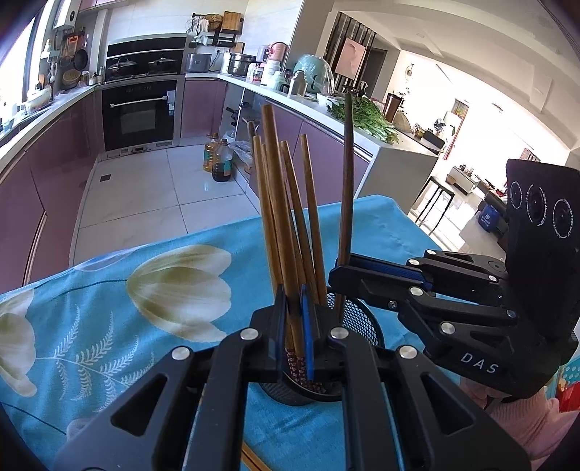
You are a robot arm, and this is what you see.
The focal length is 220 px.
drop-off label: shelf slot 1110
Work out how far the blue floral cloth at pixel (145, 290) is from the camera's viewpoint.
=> 204 mm
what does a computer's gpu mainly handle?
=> graphics and parallel calculations
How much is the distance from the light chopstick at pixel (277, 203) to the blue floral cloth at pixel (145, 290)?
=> 194 mm
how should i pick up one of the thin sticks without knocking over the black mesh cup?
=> grip it near the top and lift straight up
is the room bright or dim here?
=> bright
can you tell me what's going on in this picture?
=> a black gripper is reaching toward thin wooden sticks in a black mesh cup on a blue floral cloth, with a kitchen in the background.
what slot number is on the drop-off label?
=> 1110
